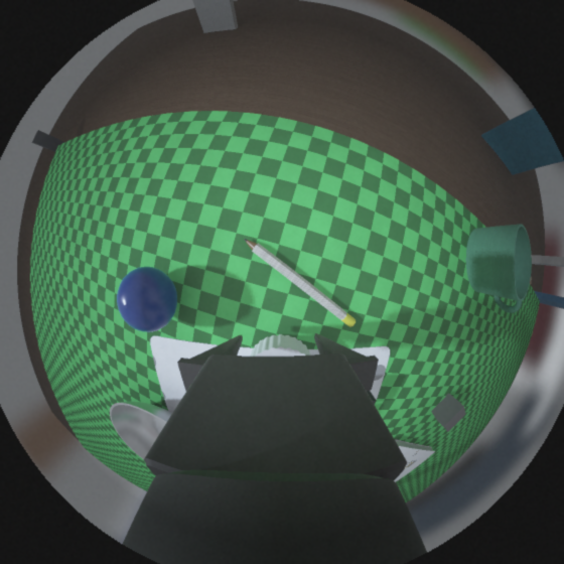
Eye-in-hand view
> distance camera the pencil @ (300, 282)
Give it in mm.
~157 mm.
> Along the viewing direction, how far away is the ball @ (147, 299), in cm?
~11.5 cm.
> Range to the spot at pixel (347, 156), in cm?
~15.2 cm.
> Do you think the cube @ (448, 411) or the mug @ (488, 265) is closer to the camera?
The mug.
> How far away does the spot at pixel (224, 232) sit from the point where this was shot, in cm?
~15.9 cm.
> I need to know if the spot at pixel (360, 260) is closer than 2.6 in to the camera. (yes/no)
No.
